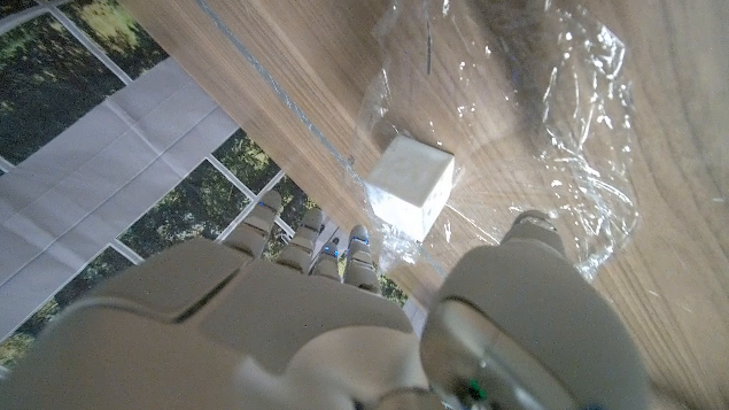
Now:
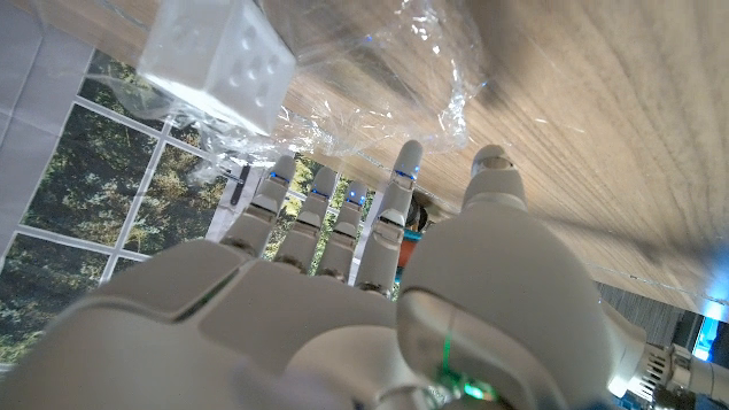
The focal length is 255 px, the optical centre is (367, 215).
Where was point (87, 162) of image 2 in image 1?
[192, 203]
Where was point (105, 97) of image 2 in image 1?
[228, 159]
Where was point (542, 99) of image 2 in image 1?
[661, 281]
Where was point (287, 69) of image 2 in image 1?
[442, 200]
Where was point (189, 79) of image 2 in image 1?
[408, 198]
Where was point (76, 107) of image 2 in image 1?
[205, 161]
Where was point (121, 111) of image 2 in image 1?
[234, 173]
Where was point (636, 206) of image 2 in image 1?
out of view
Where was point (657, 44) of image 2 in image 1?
out of view
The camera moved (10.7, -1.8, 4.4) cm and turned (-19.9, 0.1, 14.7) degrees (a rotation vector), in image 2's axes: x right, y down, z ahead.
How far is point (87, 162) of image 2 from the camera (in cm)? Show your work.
Match in image 1: (192, 203)
Lens distortion: small
With the camera's turn undone = (192, 203) rotated by (19.9, -0.1, -14.7) degrees = (174, 159)
Disparity in x = 174 - 87 = 87 px
Pixels from centre = 174 - 367 = -193 px
Depth = (focal length * move right - pixels from centre * move ahead) / disparity = (255 * 10.7 - (-193) * 4.4) / 87 = (2728.5 - (-849.2)) / 87 = 3577.7 / 87 = 41.1 cm
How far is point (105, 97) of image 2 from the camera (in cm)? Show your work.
Match in image 1: (228, 159)
Lens distortion: small, but non-square pixels can throw off triangulation
Depth by eye: about 41.1 cm
